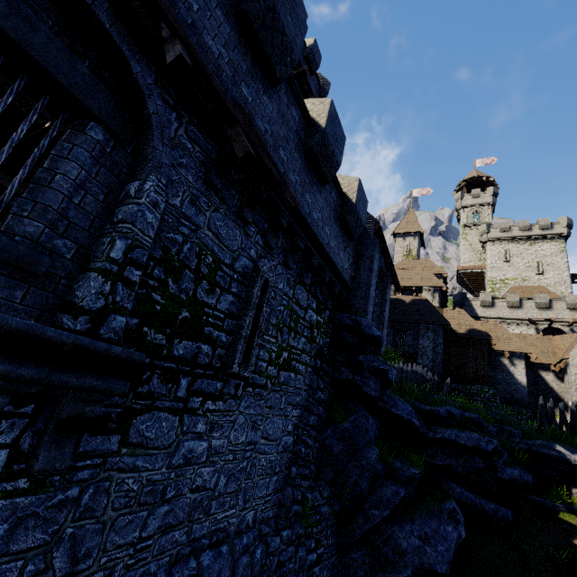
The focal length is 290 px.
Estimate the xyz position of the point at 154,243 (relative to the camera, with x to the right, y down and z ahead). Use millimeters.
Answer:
(-1983, -661, 4273)

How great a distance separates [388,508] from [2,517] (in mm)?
10786

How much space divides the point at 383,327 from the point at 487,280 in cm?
4062

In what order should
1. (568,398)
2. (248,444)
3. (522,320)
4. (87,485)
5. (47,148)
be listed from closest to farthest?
1. (87,485)
2. (248,444)
3. (47,148)
4. (568,398)
5. (522,320)

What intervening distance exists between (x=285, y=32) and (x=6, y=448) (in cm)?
774

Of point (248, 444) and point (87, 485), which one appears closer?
point (87, 485)

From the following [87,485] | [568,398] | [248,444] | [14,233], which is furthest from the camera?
[568,398]

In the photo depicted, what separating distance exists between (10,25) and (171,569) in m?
7.50

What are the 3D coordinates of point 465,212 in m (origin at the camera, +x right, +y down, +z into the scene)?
(34.08, -14.66, 55.50)

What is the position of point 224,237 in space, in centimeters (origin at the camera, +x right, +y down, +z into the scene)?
(-124, -98, 556)

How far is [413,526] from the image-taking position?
9906 mm

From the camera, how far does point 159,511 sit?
14.4 ft

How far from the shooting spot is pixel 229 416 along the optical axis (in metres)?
5.76

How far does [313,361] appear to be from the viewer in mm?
9188

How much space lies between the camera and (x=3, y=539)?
2.87 meters

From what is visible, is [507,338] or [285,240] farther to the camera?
[507,338]

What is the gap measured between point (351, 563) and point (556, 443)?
1294 cm

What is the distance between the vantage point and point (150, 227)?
13.1 ft

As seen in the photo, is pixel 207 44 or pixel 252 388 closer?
pixel 207 44

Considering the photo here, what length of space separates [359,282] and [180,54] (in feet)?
31.6

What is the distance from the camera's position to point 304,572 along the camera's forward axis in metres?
7.65

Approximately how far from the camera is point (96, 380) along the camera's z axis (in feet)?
10.4

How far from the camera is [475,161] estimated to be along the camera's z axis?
2429 inches
